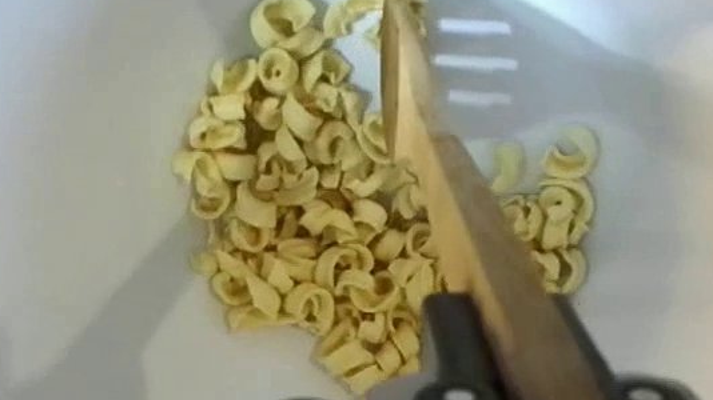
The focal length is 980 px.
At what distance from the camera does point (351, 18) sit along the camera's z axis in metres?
0.377

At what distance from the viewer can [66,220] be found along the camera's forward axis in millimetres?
356

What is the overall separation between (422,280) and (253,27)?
0.120m

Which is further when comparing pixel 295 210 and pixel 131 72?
pixel 295 210

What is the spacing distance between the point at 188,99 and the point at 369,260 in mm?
98

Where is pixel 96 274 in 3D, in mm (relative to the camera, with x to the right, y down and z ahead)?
(-99, 28, 369)

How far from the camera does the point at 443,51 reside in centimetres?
38.2

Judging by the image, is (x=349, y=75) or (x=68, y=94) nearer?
(x=68, y=94)

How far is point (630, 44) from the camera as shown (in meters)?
0.339

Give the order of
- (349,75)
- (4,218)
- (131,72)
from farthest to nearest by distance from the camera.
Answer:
(349,75)
(131,72)
(4,218)

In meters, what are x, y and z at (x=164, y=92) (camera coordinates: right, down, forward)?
(-0.075, -0.041, 0.383)

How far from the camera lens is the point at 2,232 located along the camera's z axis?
1.070ft

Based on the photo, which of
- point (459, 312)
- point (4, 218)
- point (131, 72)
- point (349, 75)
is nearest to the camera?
point (459, 312)

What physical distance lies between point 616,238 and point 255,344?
153 millimetres

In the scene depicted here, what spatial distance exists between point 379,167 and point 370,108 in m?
0.024

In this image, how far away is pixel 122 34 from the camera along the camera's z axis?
33.6 cm

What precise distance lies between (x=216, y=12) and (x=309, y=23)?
3.8cm

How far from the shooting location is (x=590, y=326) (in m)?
0.396

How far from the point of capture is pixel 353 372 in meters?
0.393

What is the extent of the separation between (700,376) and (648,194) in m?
0.072

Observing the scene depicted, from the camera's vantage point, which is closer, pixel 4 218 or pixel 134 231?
pixel 4 218

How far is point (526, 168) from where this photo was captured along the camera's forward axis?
0.398m

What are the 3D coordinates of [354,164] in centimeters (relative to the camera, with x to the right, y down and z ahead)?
(-0.1, -1.4, 39.4)
